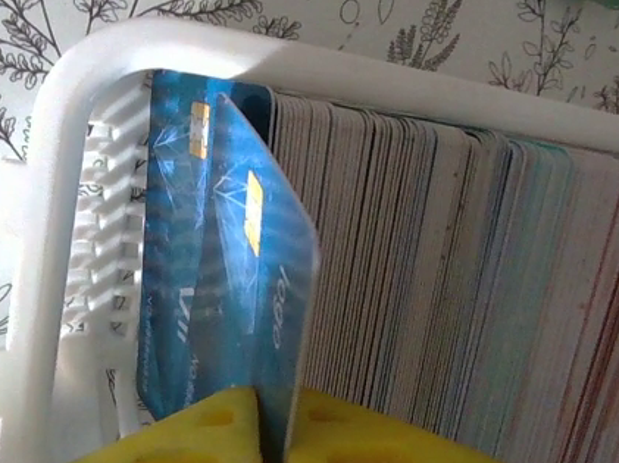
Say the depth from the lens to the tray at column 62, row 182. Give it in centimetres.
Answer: 9.5cm
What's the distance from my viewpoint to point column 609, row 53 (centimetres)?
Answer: 18.9cm
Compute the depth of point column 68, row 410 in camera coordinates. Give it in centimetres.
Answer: 13.8cm
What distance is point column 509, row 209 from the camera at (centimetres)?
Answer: 11.6cm
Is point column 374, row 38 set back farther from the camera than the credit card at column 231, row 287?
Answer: yes
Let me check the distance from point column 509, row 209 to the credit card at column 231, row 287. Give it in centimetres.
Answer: 5.8cm
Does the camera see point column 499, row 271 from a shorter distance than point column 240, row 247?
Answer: no
